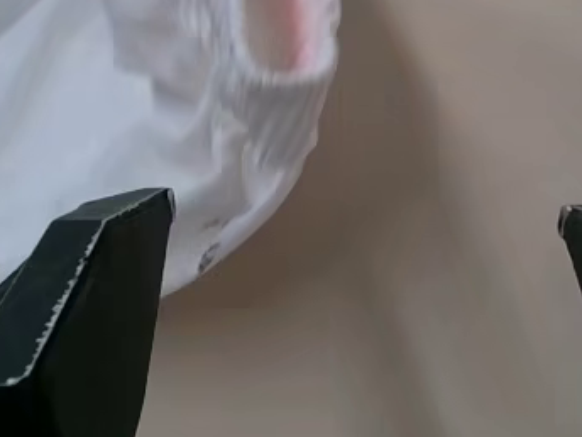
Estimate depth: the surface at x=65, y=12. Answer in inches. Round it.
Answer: 12
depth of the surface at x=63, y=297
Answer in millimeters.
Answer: 65
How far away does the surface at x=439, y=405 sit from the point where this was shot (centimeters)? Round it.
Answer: 16
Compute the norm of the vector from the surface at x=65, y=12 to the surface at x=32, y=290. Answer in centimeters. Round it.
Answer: 26
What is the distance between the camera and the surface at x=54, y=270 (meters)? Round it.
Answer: 0.07
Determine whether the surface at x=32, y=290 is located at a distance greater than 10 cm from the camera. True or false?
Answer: false
